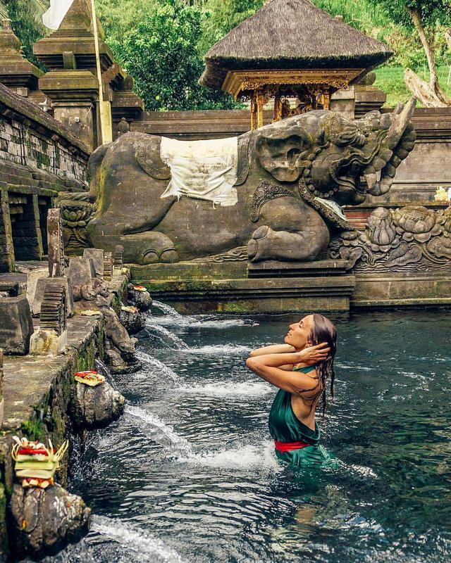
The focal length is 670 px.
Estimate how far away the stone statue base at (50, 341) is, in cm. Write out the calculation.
Endpoints: (30, 341), (66, 341)
Real span ≈ 24.3 cm
Span in the image = 66 - 30 = 36 px
Depth = focal length * real span / span in the image = 670 * 24.3 / 36 = 452.2 cm
